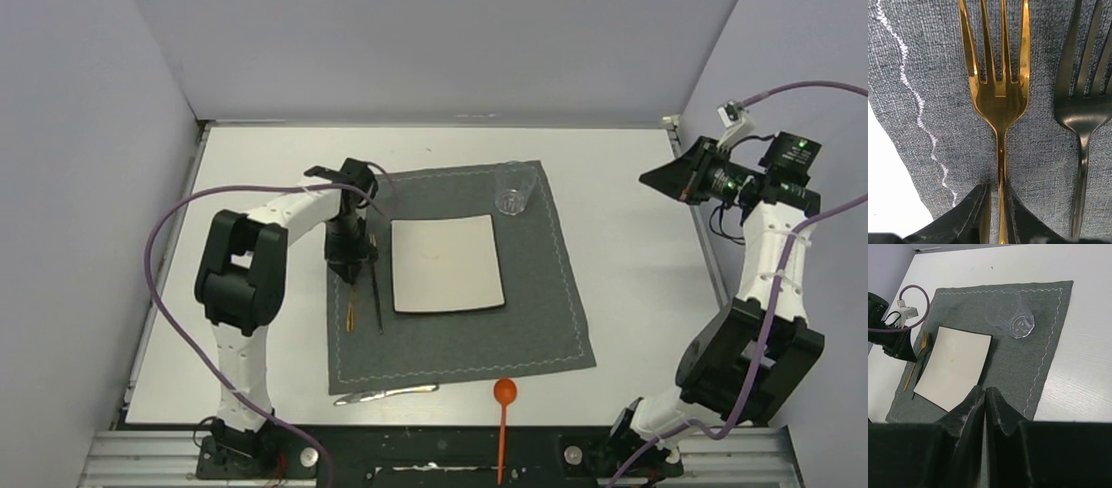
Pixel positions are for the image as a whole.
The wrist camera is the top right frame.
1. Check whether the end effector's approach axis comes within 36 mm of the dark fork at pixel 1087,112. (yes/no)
No
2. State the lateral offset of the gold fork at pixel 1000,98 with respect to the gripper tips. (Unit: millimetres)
right: 3
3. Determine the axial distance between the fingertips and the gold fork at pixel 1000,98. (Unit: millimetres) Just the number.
6
